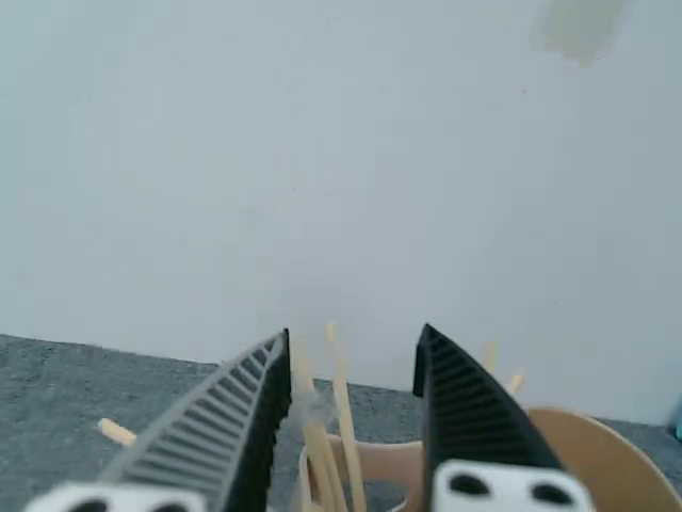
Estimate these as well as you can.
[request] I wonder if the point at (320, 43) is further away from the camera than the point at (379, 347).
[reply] No.
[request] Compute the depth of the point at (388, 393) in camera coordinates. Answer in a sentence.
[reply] Seen from the camera, the point at (388, 393) lies at a depth of 0.509 meters.
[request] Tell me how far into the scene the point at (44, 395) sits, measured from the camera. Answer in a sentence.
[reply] The picture puts the point at (44, 395) at a depth of 0.367 meters.
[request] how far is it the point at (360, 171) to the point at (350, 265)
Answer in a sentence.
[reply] A string stretched from the point at (360, 171) to the point at (350, 265) would measure 0.086 meters.
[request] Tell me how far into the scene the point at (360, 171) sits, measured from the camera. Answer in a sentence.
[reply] Relative to the camera, the point at (360, 171) sits at a depth of 0.374 meters.
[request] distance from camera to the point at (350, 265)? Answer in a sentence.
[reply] The range from the camera to the point at (350, 265) is 0.417 meters.
